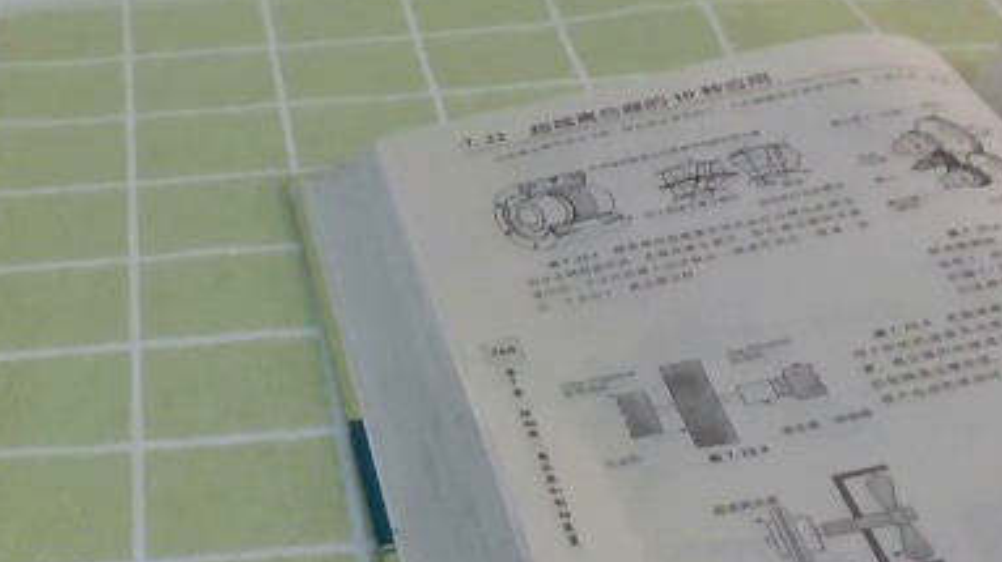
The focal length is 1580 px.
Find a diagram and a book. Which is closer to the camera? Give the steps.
Diagram: at (545, 213), depth ≈ 42.3 cm
Book: at (736, 362), depth ≈ 36.3 cm
Compare the depths: 36.3 < 42.3
Closer to the camera: book
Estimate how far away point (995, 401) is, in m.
0.339
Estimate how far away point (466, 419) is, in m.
0.363
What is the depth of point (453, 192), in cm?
43.8
